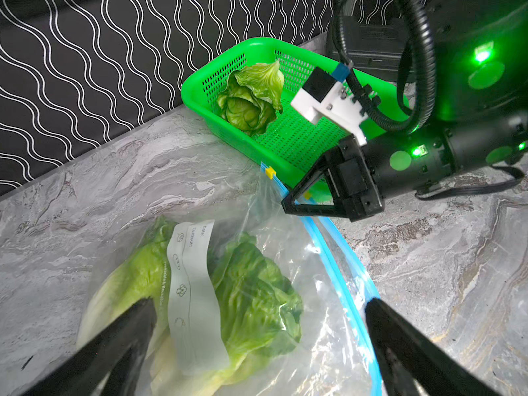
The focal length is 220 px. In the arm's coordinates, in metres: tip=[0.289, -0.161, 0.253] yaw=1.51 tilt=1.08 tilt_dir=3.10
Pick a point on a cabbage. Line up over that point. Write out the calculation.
Cabbage: at (249, 101)
Where the gripper would land: (268, 339)
Gap right in the picture ≈ -0.027 m
Gap up in the picture ≈ 0.343 m
Picture right, in the arm's axes = (cos(yaw), sin(yaw)) = (cos(1.51), sin(1.51)) = (0.061, 0.998)
Picture up, in the arm's axes = (-sin(yaw), cos(yaw)) = (-0.998, 0.061)
Move = gap right · picture right + gap up · picture up = -0.027 · (0.061, 0.998) + 0.343 · (-0.998, 0.061) = (-0.344, -0.006) m
New position = tip + move = (0.289, -0.161) + (-0.344, -0.006) = (-0.055, -0.167) m
Distance to move = √((-0.344)² + (-0.006)²) = 0.344 m
Lined up before moving (within 0.02 m)? 0.344 ≥ 0.02, so no
